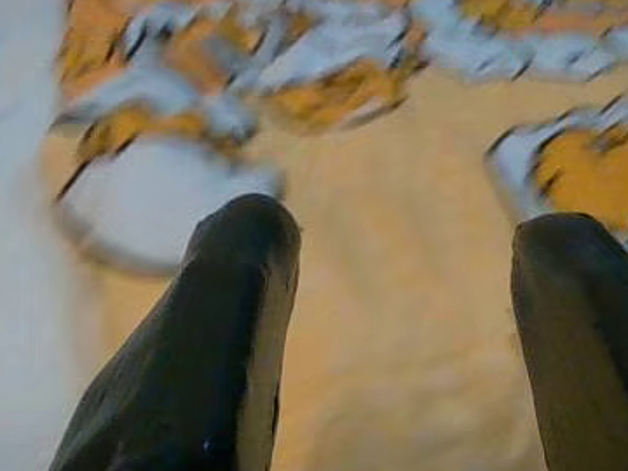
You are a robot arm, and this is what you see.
In three-dimensional space, how far apart are the point at (51,70) and the point at (368,42)? Roughly is fine.
Answer:
29 centimeters
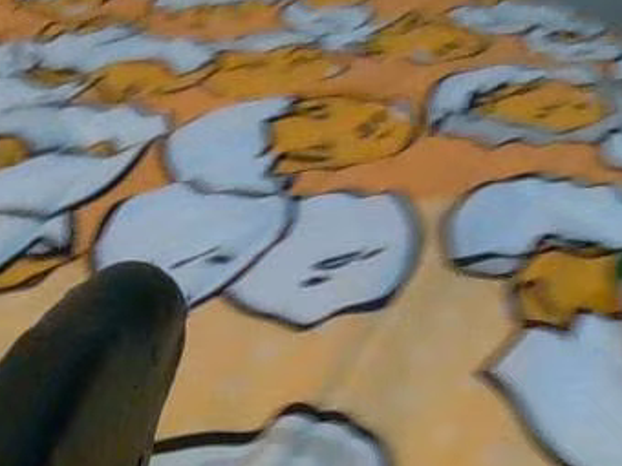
In three-dimensional space, how far apart are the point at (81,276) and the point at (600,353)? Roughly is fine.
Answer:
25 centimeters
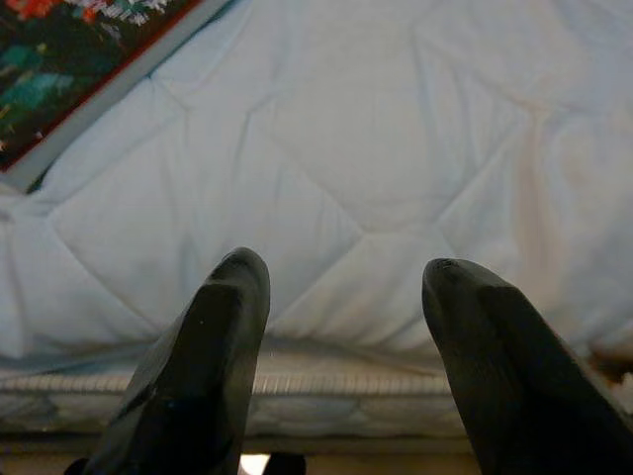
In three-dimensional space, how far apart are the point at (76,74) and the point at (339,205)? Roughly is fine.
Answer:
17 centimeters
